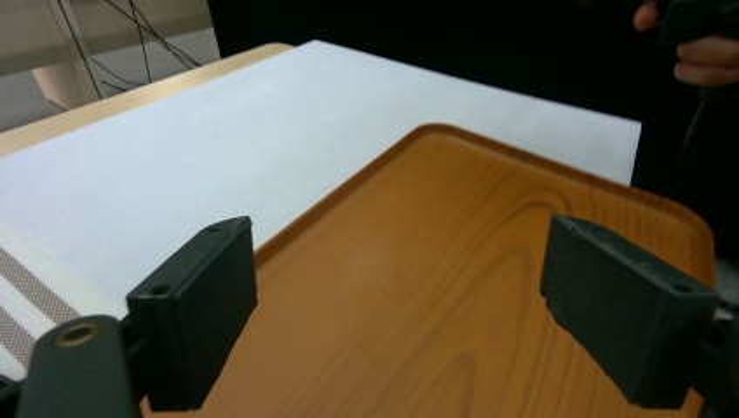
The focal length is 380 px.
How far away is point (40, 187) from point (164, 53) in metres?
1.535

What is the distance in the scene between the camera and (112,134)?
38.8cm

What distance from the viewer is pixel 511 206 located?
335 millimetres

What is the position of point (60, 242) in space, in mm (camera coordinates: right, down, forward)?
(-227, 25, 275)

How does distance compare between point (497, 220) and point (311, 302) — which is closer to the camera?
point (311, 302)

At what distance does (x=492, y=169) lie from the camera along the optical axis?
0.375 meters

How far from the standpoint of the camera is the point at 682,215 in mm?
326

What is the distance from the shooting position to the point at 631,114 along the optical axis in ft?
2.450

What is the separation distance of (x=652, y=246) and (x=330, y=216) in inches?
10.35

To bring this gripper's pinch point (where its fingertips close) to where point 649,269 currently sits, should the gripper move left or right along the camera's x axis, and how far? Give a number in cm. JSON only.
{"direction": "right", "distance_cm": 3.5}

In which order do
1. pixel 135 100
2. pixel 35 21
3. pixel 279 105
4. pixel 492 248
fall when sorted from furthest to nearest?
pixel 35 21 > pixel 135 100 > pixel 279 105 > pixel 492 248

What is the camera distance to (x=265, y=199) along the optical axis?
1.071 ft

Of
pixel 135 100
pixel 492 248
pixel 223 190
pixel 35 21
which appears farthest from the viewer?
pixel 35 21

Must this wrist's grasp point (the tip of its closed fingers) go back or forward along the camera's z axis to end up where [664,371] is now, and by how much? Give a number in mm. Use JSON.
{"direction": "back", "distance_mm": 57}

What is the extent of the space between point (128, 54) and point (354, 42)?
41.47 inches

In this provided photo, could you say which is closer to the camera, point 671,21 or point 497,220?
point 671,21

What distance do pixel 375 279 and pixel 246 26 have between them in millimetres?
1291

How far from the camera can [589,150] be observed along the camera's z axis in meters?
0.425

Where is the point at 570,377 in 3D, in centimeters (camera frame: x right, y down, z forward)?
(11.7, 9.8, 21.8)

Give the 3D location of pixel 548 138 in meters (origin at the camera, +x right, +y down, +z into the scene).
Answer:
(0.208, -0.083, 0.441)

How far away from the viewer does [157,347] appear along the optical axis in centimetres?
5.6

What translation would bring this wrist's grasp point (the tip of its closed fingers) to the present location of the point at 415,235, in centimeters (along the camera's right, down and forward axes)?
(2.6, 1.4, 18.5)

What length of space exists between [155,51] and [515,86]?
1.458m

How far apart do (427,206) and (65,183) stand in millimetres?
315

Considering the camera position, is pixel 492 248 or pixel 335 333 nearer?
pixel 335 333

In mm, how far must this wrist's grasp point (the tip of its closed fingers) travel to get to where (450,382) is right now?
138

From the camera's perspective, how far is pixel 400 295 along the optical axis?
0.254m
